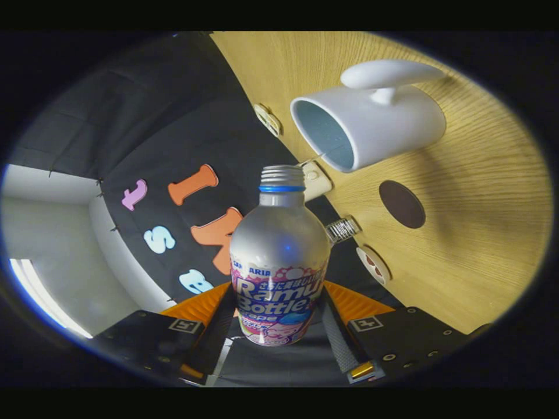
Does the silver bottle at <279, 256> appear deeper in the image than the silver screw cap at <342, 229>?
no
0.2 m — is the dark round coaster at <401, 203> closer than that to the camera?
no
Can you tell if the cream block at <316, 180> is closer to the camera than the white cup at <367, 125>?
no
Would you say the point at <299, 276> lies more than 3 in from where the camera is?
yes
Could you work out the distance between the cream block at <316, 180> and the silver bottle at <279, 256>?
479 mm
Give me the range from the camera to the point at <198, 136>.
825 mm
